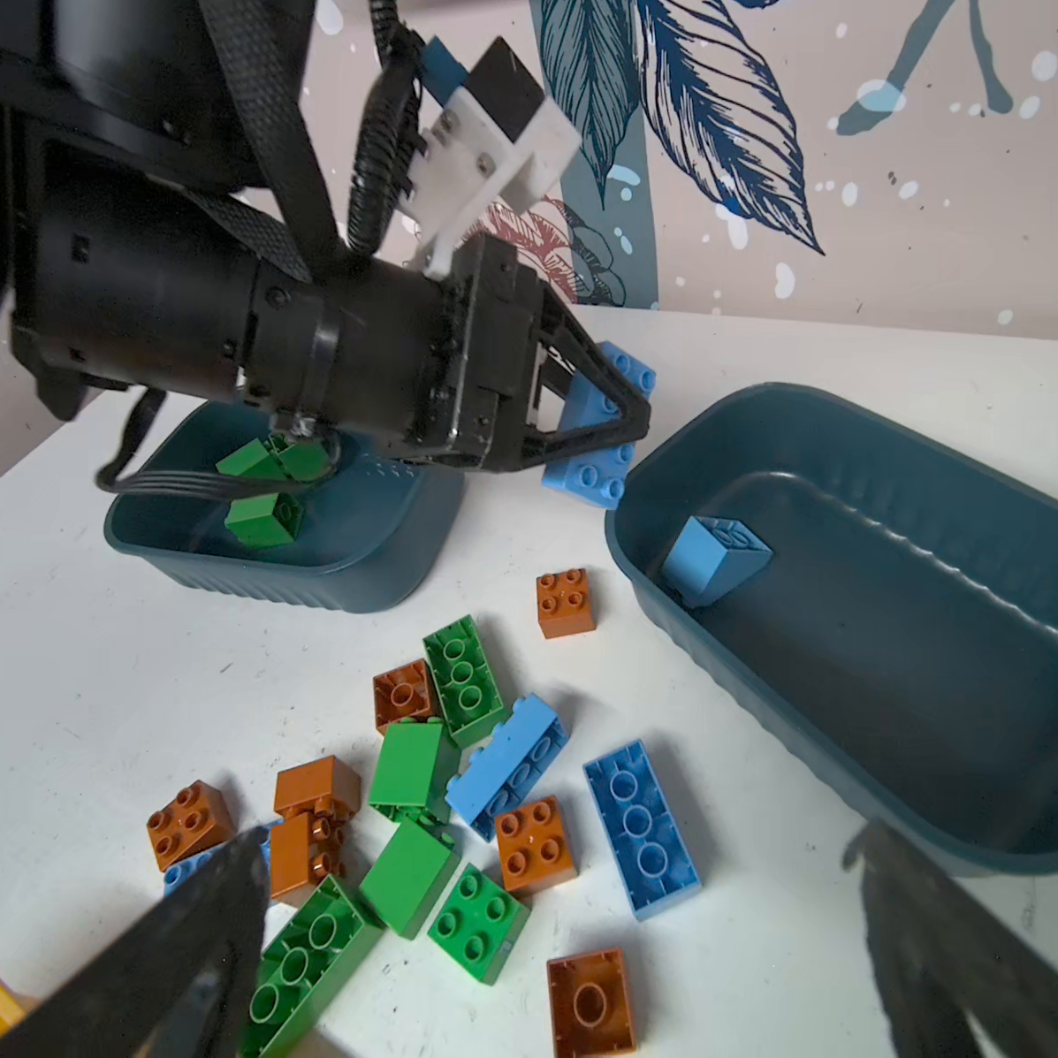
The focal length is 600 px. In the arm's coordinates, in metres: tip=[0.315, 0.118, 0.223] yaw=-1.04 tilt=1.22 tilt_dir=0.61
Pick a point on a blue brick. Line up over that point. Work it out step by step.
Blue brick: at (660, 879)
Where the gripper would land: (663, 1011)
Gap right in the picture ≈ 0.005 m
Gap up in the picture ≈ 0.041 m
Picture right, in the arm's axes = (cos(yaw), sin(yaw)) = (cos(-1.04), sin(-1.04)) = (0.506, -0.862)
Picture up, in the arm's axes = (-sin(yaw), cos(yaw)) = (0.862, 0.506)
Move = gap right × picture right + gap up × picture up = 0.005 × (0.506, -0.862) + 0.041 × (0.862, 0.506) = (0.038, 0.016) m
Goal = tip + move = (0.315, 0.118) + (0.038, 0.016) = (0.353, 0.134) m
Length of the move = √(0.038² + 0.016²) = 0.041 m
Lined up before the move (within 0.02 m)? 0.041 ≥ 0.02, so no
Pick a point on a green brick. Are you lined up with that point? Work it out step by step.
Green brick: at (477, 927)
Where the gripper would land: (663, 1011)
Gap right in the picture ≈ -0.077 m
Gap up in the picture ≈ 0.028 m
Picture right, in the arm's axes = (cos(yaw), sin(yaw)) = (cos(-1.04), sin(-1.04)) = (0.506, -0.862)
Picture up, in the arm's axes = (-sin(yaw), cos(yaw)) = (0.862, 0.506)
Move = gap right × picture right + gap up × picture up = -0.077 × (0.506, -0.862) + 0.028 × (0.862, 0.506) = (-0.015, 0.081) m
Goal = tip + move = (0.315, 0.118) + (-0.015, 0.081) = (0.300, 0.199) m
Length of the move = √((-0.015)² + 0.081²) = 0.082 m
Lined up (within 0.02 m)? 0.082 ≥ 0.02, so no
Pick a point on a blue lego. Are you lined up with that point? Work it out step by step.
Blue lego: at (719, 555)
Where the gripper would land: (663, 1011)
Gap right in the picture ≈ 0.056 m
Gap up in the picture ≈ 0.182 m
Picture right, in the arm's axes = (cos(yaw), sin(yaw)) = (cos(-1.04), sin(-1.04)) = (0.506, -0.862)
Picture up, in the arm's axes = (-sin(yaw), cos(yaw)) = (0.862, 0.506)
Move = gap right × picture right + gap up × picture up = 0.056 × (0.506, -0.862) + 0.182 × (0.862, 0.506) = (0.185, 0.044) m
Goal = tip + move = (0.315, 0.118) + (0.185, 0.044) = (0.500, 0.162) m
Length of the move = √(0.185² + 0.044²) = 0.190 m
Lined up (within 0.02 m)? 0.190 ≥ 0.02, so no
